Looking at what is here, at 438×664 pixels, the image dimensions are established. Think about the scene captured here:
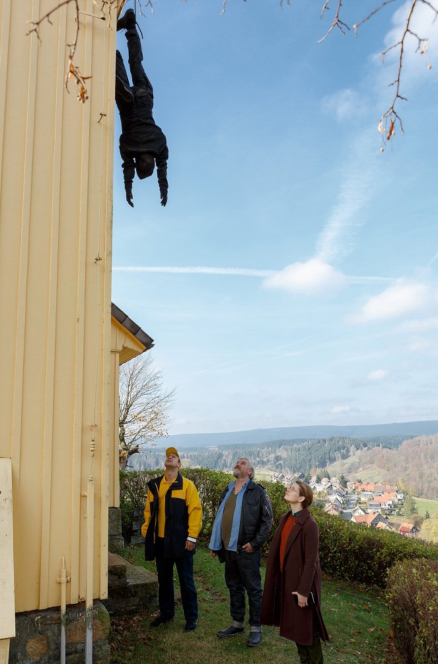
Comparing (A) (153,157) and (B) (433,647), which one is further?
(A) (153,157)

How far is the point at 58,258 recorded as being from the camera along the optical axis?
13.8 ft

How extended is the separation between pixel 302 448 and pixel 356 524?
21198mm

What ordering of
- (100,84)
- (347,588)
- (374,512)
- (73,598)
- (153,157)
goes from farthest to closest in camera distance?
1. (374,512)
2. (347,588)
3. (153,157)
4. (100,84)
5. (73,598)

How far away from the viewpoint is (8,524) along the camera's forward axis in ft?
11.7

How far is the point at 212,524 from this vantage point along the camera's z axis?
35.5 ft

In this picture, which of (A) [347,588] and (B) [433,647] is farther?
(A) [347,588]

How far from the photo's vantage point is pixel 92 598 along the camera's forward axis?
3.94m

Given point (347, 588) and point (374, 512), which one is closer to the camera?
point (347, 588)

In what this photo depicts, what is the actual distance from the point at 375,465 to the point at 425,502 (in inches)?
332

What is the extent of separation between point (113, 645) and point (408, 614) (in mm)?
2864

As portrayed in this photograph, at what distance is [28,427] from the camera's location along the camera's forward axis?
3871 millimetres

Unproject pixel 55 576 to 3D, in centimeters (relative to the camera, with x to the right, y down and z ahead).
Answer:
(-126, 188, 384)

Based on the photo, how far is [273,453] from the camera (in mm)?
27359

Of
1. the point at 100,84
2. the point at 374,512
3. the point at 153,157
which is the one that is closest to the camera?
the point at 100,84

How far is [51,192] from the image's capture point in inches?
167

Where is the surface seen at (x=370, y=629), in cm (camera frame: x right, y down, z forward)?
(182, 358, 599)

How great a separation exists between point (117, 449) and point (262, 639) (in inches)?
152

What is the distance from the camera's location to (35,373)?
13.0 ft

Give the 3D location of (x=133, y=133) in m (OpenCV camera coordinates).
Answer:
(-1.00, -2.30, 5.79)

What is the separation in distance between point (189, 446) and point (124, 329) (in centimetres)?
3730

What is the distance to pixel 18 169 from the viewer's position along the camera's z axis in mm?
4152

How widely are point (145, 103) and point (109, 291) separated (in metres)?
2.67
